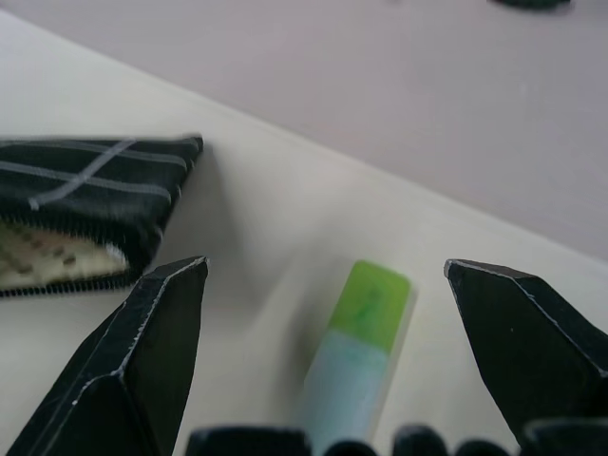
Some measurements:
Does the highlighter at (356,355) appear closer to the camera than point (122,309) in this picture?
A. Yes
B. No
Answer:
B.
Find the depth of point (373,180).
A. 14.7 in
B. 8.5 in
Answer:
B.
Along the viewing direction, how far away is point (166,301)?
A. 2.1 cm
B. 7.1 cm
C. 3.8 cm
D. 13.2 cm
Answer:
B.
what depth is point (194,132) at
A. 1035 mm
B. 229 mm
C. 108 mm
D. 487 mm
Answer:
B.
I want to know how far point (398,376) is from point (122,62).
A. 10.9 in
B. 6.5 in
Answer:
A.
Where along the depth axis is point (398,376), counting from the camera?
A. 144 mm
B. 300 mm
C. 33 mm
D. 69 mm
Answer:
A.
